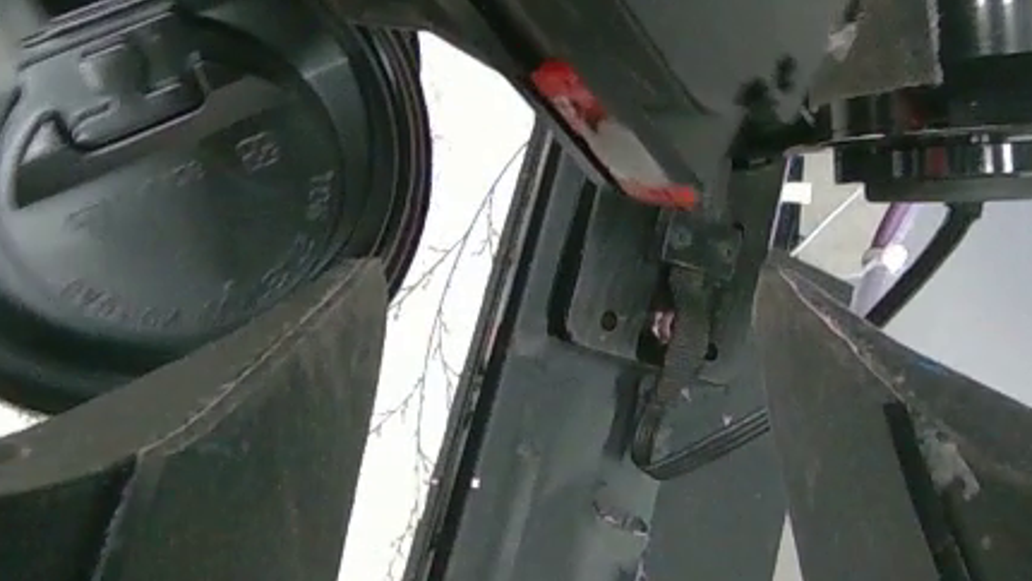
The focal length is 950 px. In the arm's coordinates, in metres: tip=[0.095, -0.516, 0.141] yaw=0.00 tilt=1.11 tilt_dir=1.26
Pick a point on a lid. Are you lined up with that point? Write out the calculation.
Lid: pixel (109, 128)
Where the gripper would land if lowered vertically: (341, 291)
Offset right in the picture ≈ -0.064 m
Offset up in the picture ≈ 0.026 m
Picture right, in the arm's axes = (cos(yaw), sin(yaw)) = (cos(0.00), sin(0.00)) = (1.000, 0.000)
Picture up, in the arm's axes = (-sin(yaw), cos(yaw)) = (0.000, 1.000)
Move = offset right × picture right + offset up × picture up = -0.064 × (1.000, 0.000) + 0.026 × (0.000, 1.000) = (-0.064, 0.026) m
New position = tip + move = (0.095, -0.516) + (-0.064, 0.026) = (0.031, -0.490) m
Distance to move = √((-0.064)² + 0.026²) = 0.069 m
Lined up (within 0.02 m)? 0.069 ≥ 0.02, so no
